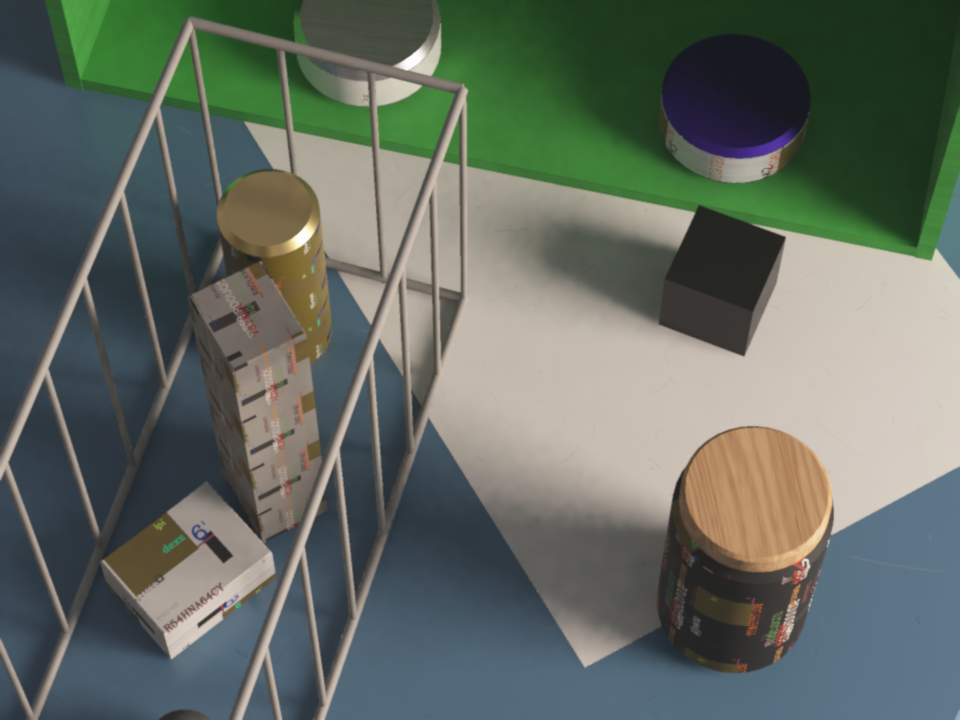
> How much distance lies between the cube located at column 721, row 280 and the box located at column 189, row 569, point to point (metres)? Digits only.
0.33
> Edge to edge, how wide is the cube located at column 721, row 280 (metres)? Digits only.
0.06
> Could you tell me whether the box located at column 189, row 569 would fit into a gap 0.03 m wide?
No.
